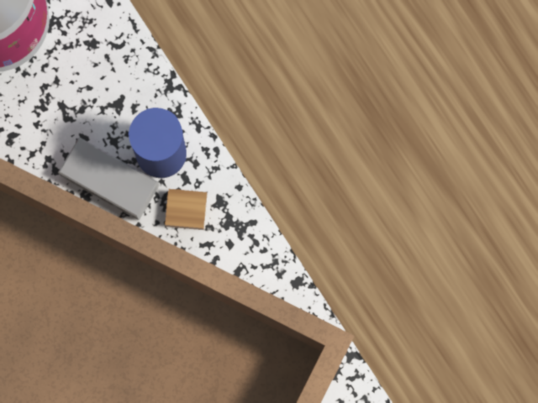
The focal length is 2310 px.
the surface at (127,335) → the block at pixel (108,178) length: 0.09 m
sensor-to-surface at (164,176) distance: 1.38 m
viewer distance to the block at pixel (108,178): 1.37 m
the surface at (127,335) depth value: 1.37 m
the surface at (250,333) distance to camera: 1.37 m
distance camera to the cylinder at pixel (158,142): 1.31 m
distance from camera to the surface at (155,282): 1.37 m
